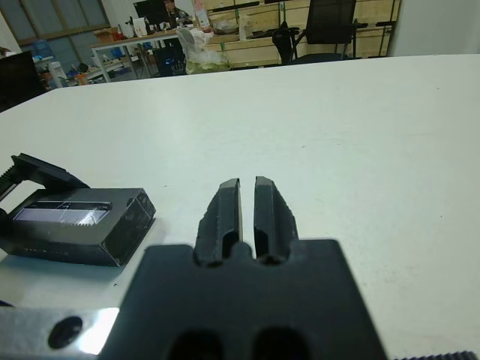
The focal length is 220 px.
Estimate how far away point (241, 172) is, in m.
0.224
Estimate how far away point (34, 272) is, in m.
0.159
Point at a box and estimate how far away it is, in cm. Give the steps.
Location: (123, 232)
Edges: (10, 227), (149, 227)
Span in the image = 149 - 10 = 139 px
True span: about 10.1 cm
Depth = focal length * true span / span in the image = 220 * 10.1 / 139 = 16.0 cm
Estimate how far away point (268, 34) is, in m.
2.252
